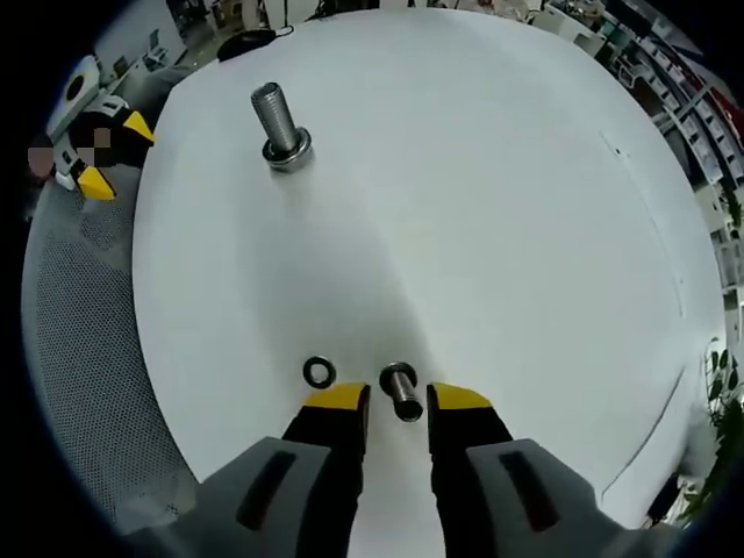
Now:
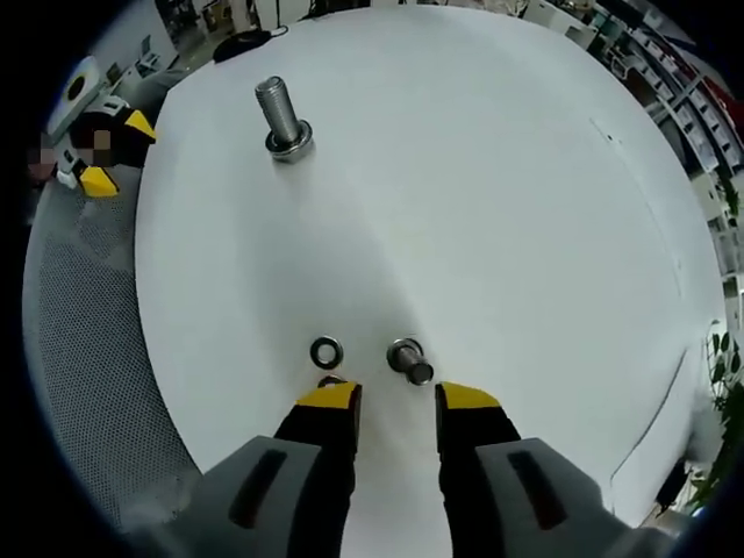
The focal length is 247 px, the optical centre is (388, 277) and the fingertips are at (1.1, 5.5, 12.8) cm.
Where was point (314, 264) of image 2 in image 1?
[311, 278]
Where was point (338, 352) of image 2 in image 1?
[331, 372]
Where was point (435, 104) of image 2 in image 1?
[442, 111]
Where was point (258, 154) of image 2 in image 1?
[256, 161]
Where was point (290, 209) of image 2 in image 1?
[287, 219]
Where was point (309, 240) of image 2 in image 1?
[306, 253]
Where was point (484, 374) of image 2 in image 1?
[481, 376]
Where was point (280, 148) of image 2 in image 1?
[278, 157]
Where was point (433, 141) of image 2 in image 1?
[437, 151]
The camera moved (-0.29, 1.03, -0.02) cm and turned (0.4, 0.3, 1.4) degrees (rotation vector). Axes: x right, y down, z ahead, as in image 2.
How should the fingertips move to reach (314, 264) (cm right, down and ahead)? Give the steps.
In image 1: (311, 278)
Lens distortion: small
Corrected for the turn = (311, 278) rotated by (-0.4, -0.3, -1.4) degrees = (310, 282)
Parallax in y = 282 - 264 = 18 px
Pixels from centre = 282 - 277 = 5 px
Depth = (focal length * move down - pixels from centre * move ahead) / parallax = (247 * 1.03 - 5 * (-0.02)) / 18 = (254.41 - (-0.1)) / 18 = 254.51 / 18 = 14.1 cm
Right of the camera ~ -4.4 cm
Down from the camera ~ -0.8 cm
From the fingertips = (right, down, depth) - fingertips = (-4.4, -0.8, 14.1) - (1.1, 5.5, 12.8) = (-5.5, -6.3, 1.3) cm
Would the fingertips close on that exact spot? no
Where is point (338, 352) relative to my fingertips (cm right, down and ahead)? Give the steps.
In image 1: (331, 372)
Lens distortion: too large to triangulate
Estimated depth ~ 13.6 cm
Right of the camera ~ -2.9 cm
Down from the camera ~ 4.3 cm
From the fingertips = (right, down, depth) - fingertips = (-2.9, 4.3, 13.6) - (1.1, 5.5, 12.8) = (-4.0, -1.2, 0.8) cm
Would the fingertips close on that exact spot? maybe
